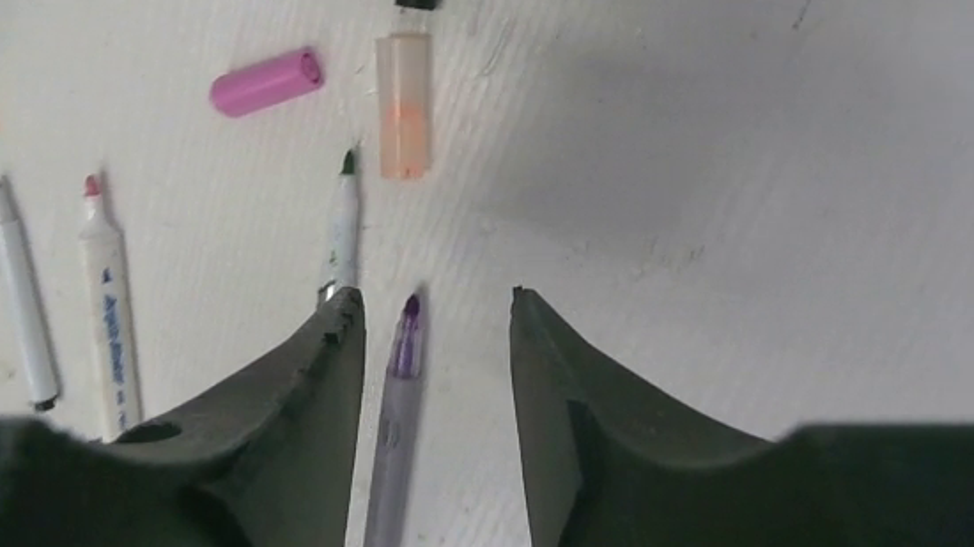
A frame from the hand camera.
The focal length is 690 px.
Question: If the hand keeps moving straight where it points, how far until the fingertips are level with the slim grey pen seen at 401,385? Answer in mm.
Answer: Estimated 15 mm.

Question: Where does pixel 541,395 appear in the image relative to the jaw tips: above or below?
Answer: Pixel 541,395 appears below the jaw tips in the image.

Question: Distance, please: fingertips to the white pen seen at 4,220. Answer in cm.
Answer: Around 17.3 cm to the white pen seen at 4,220.

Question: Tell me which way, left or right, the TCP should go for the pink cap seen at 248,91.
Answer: Pretty sure it's left.

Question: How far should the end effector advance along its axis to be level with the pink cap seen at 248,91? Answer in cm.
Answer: 7.2 cm forward.

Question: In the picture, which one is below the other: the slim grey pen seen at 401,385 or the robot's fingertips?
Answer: The slim grey pen seen at 401,385 appears below the robot's fingertips in the picture.

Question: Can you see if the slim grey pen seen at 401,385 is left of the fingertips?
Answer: yes

